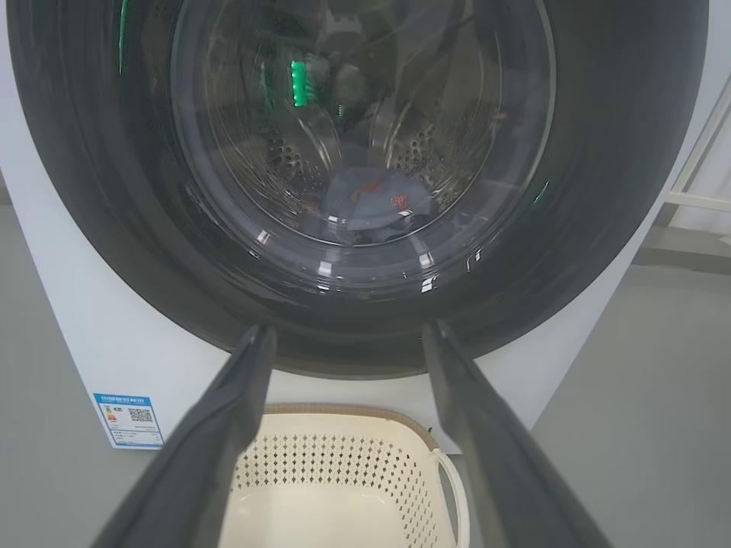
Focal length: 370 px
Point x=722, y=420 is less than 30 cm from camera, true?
Nope.
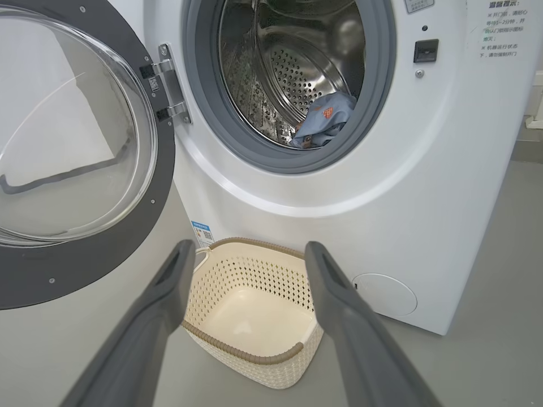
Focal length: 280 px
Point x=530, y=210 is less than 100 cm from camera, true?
Yep.
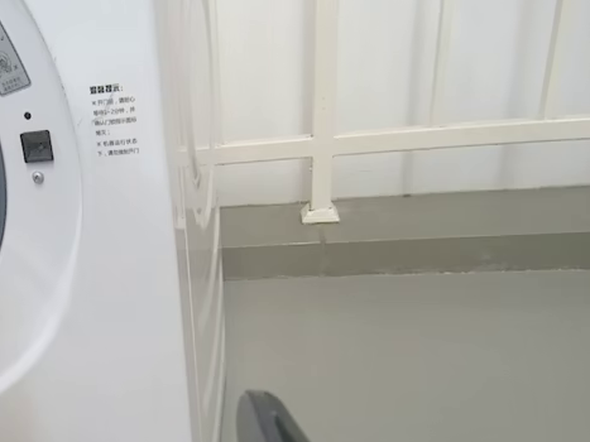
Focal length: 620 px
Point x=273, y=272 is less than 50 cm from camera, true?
Nope.
